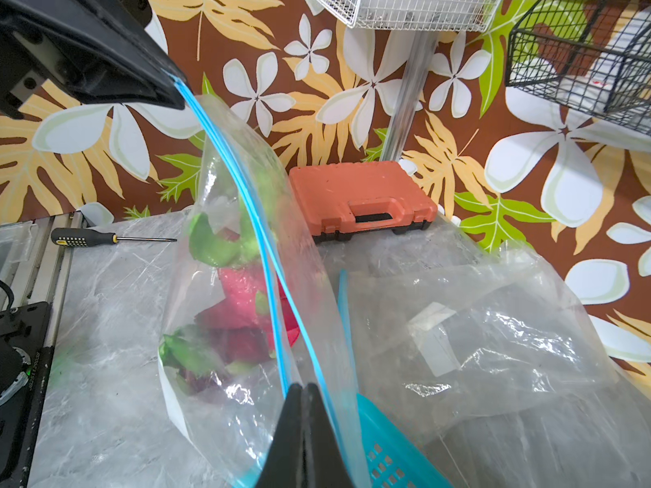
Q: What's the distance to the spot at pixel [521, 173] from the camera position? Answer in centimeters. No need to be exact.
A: I'd estimate 52 cm.
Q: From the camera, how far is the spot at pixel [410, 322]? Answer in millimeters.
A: Roughly 433 mm.
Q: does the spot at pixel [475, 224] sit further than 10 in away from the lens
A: Yes
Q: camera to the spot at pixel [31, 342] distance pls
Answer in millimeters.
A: 311 mm from the camera.
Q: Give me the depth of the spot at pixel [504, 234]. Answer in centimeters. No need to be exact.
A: It's 57 cm away.
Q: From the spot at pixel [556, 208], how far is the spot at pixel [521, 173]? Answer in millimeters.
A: Roughly 79 mm.
